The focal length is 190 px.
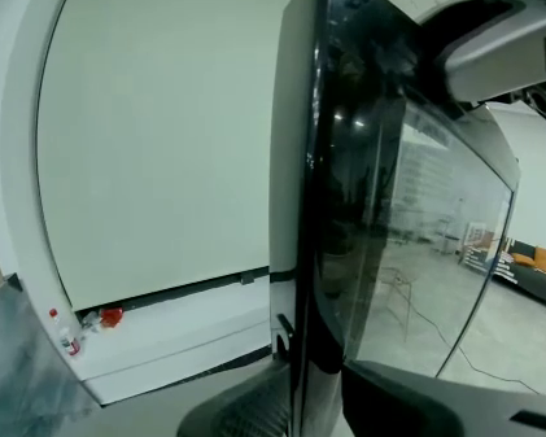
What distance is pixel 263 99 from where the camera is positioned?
92.5 cm

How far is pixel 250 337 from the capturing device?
35.85 inches

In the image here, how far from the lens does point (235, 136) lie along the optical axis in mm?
904

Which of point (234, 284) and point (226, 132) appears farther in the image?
point (234, 284)

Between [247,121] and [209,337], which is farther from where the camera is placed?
[247,121]

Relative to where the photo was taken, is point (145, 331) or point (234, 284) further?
point (234, 284)

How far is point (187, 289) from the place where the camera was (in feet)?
3.346

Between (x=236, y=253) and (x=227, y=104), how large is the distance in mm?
696

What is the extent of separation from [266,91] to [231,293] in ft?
3.418

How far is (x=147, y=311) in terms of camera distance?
0.871 m

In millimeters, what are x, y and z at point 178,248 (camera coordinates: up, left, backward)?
(-120, 427, -866)

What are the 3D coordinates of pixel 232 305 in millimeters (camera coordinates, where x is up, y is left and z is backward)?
(-429, 217, -937)

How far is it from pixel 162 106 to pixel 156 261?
0.631 metres

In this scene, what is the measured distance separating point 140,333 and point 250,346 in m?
0.554

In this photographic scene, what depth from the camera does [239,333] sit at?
0.876 m

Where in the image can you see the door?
(332, 227)

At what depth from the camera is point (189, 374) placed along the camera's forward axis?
0.765 m

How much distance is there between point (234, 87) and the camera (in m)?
0.854
